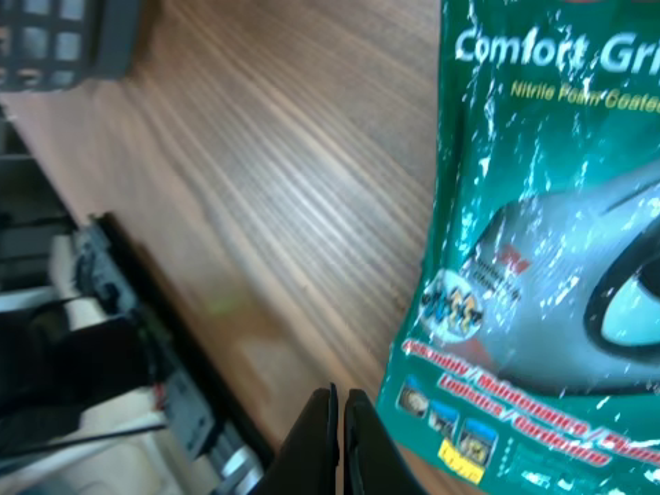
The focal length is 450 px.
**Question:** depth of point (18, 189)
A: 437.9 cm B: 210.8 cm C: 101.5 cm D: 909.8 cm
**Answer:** B

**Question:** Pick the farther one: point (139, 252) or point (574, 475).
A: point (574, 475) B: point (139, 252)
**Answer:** B

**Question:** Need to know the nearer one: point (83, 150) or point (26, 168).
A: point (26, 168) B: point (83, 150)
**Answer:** B

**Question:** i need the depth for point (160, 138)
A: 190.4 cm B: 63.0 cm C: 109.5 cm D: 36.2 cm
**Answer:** D

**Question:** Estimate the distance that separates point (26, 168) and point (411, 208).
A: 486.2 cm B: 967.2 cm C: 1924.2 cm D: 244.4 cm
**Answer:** D

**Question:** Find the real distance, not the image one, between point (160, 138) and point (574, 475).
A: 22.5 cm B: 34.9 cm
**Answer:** B

